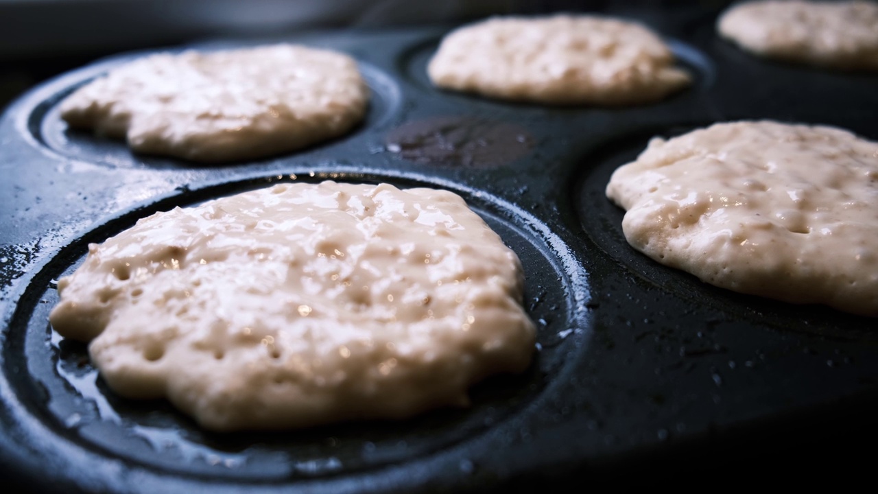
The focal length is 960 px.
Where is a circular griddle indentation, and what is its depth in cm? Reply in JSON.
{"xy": [291, 451], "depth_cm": 14.2}
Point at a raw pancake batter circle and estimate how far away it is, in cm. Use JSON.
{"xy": [303, 305], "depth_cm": 15.5}
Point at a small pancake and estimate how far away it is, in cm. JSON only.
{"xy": [557, 60], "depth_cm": 26.5}
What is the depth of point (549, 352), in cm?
16.1
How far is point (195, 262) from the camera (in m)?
0.167
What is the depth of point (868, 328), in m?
0.169
